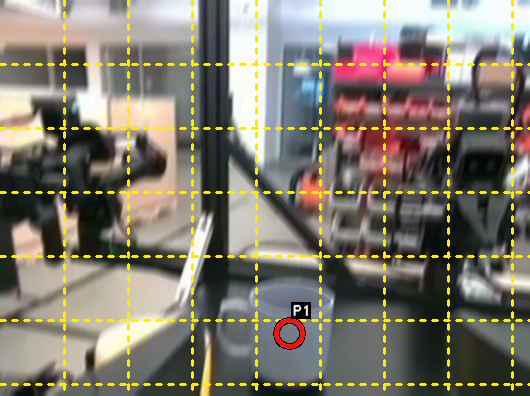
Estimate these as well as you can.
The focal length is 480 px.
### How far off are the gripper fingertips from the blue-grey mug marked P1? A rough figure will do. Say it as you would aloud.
Thirty-five centimetres

